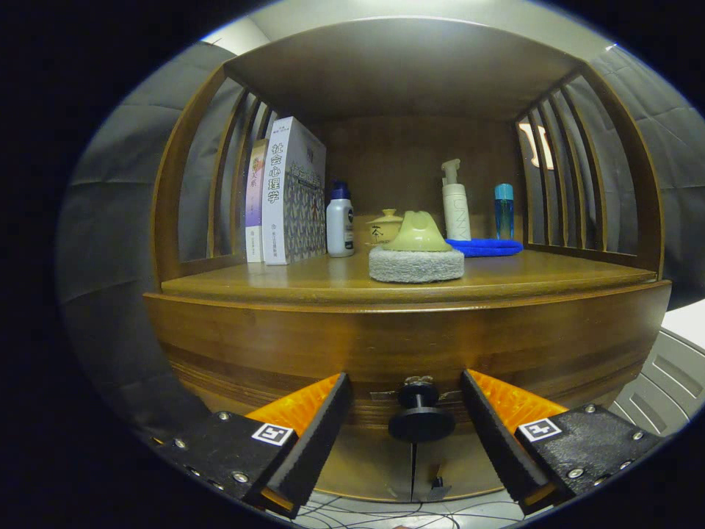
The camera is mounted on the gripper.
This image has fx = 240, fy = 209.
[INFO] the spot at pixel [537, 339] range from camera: 11.8 cm
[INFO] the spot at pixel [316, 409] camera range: 9.9 cm
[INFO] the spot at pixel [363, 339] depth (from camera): 14.1 cm
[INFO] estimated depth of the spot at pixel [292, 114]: 43.1 cm
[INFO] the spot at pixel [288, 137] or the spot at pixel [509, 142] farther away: the spot at pixel [509, 142]
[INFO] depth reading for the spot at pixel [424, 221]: 17.7 cm
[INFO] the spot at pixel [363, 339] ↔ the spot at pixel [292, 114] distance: 54.8 cm
